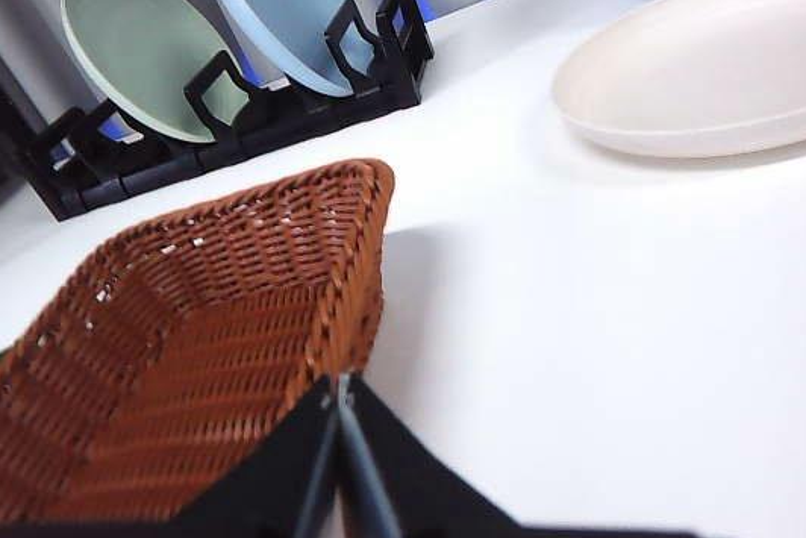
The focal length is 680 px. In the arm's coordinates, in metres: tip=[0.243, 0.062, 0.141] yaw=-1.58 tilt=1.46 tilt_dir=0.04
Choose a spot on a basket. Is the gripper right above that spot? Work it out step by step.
Basket: pixel (200, 322)
Spot straight below the gripper: below the picture
Gap right in the picture ≈ -0.123 m
Gap up in the picture ≈ 0.229 m
Picture right, in the arm's axes = (cos(yaw), sin(yaw)) = (cos(-1.58), sin(-1.58)) = (-0.009, -1.000)
Picture up, in the arm's axes = (-sin(yaw), cos(yaw)) = (1.000, -0.009)
Move = gap right * picture right + gap up * picture up = -0.123 * (-0.009, -1.000) + 0.229 * (1.000, -0.009) = (0.230, 0.121) m
Goal = tip + move = (0.243, 0.062) + (0.230, 0.121) = (0.473, 0.183) m
Distance to move = sqrt(0.230^2 + 0.121^2) = 0.260 m
Lined up (within 0.02 m)? 0.260 >= 0.02, so no
